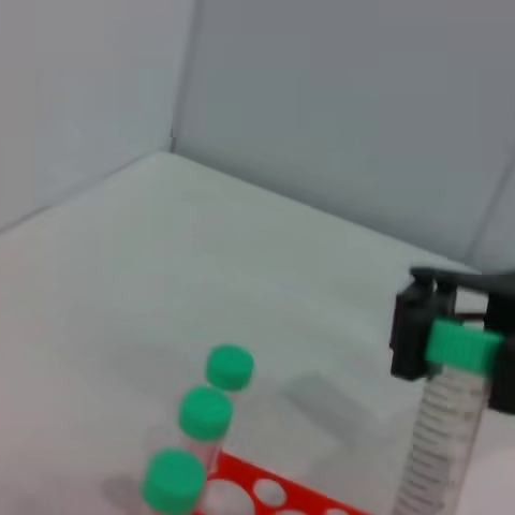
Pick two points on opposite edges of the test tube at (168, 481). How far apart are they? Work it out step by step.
True size: about 2.2 cm
Endpoints: (143, 481), (205, 481)
Apparent size = 205 - 143 = 62 px
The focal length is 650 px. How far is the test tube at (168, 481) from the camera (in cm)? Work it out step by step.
Depth = focal length * true size / apparent size = 650 * 2.2 / 62 = 23.1 cm
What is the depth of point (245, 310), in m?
0.551
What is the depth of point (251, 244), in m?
0.661
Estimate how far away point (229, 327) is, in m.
0.523
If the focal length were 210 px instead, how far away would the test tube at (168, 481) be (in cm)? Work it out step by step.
Depth = focal length * true size / apparent size = 210 * 2.2 / 62 = 7.5 cm
